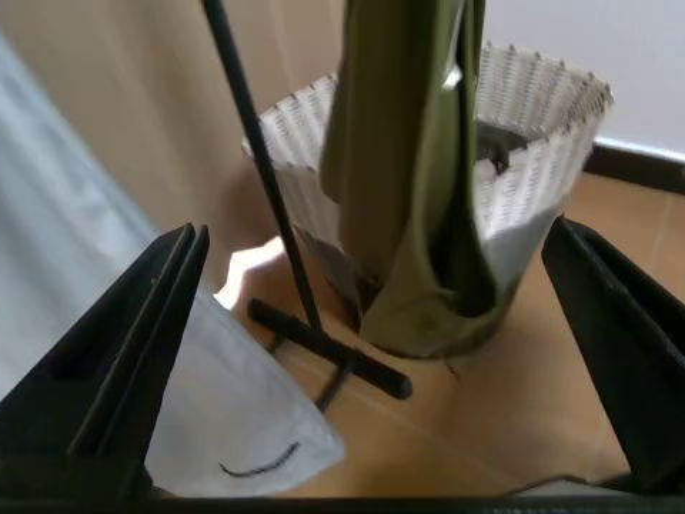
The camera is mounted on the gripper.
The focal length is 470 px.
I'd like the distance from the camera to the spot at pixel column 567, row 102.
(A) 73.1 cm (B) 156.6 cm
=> A
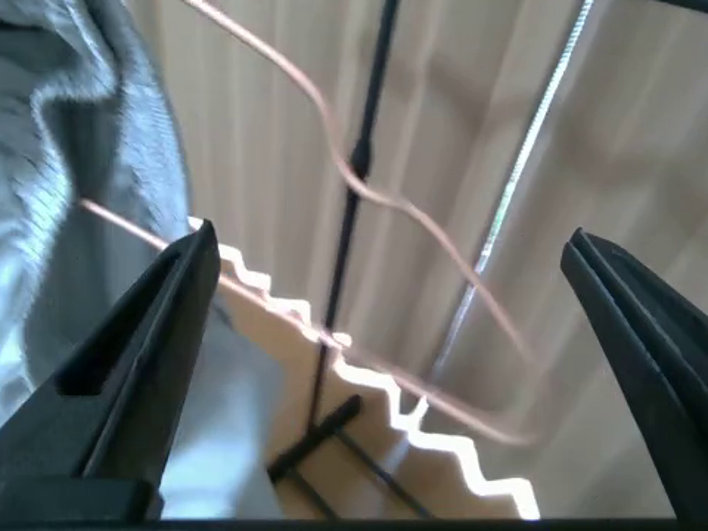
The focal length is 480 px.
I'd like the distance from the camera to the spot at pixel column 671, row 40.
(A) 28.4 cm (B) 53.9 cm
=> B
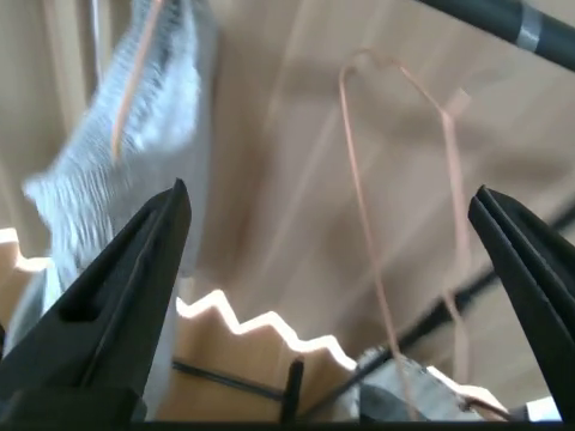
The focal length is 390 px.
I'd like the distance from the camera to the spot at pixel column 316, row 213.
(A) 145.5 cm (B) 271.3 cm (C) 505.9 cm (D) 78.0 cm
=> D
